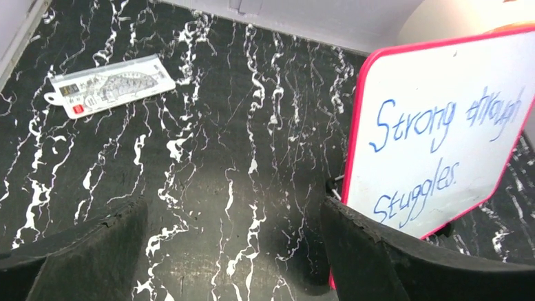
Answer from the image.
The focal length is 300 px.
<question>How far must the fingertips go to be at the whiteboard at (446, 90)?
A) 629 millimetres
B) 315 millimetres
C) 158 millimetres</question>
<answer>B) 315 millimetres</answer>
